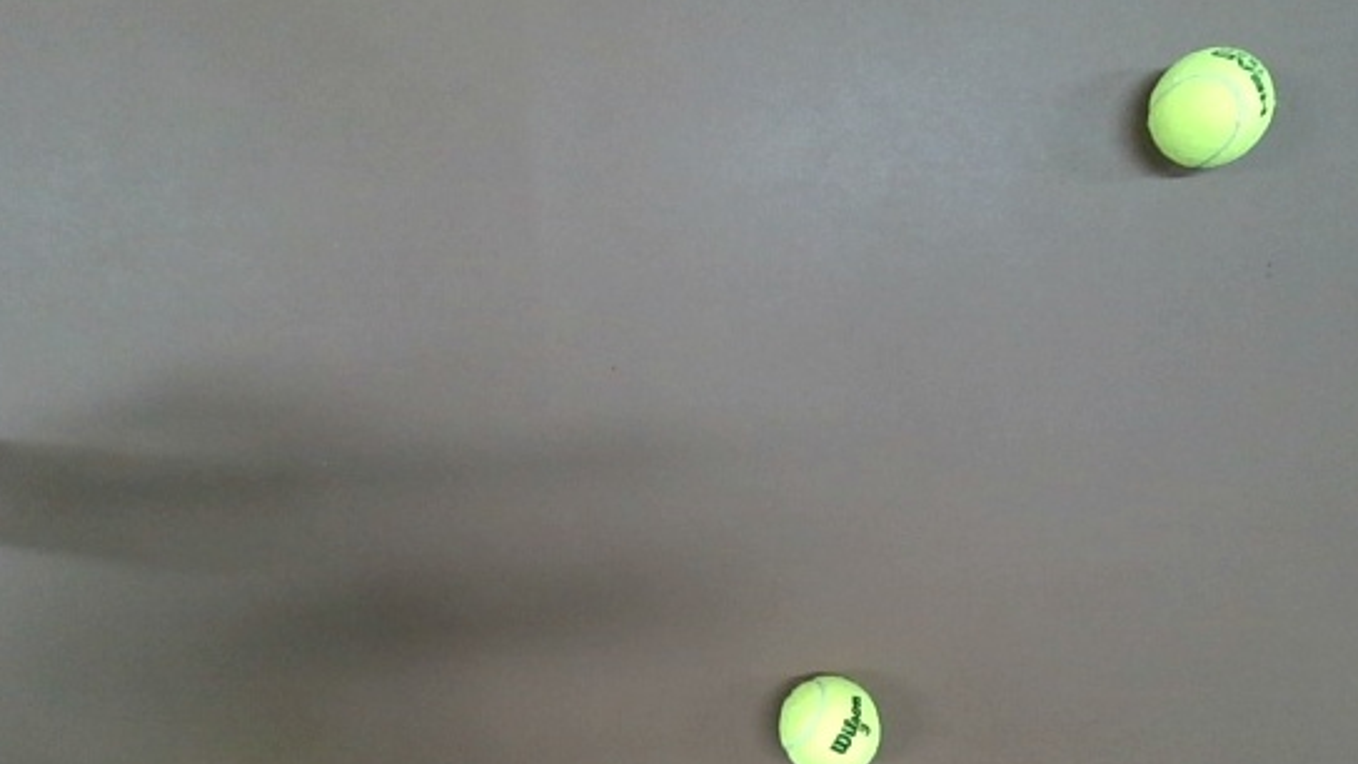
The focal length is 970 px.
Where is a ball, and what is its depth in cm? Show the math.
Pixel: (1214, 103)
Endpoints: (1171, 66), (1250, 146)
Size in the image = √((1250 - 1171)² + (146 - 66)²) = 112 px
Physical size ≈ 6.5 cm
Distance from the camera = focal length · physical size / size in the image = 970 · 6.5 / 112 = 56.3 cm
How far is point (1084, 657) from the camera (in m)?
0.677
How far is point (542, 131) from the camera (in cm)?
61.2
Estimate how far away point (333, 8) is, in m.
0.599
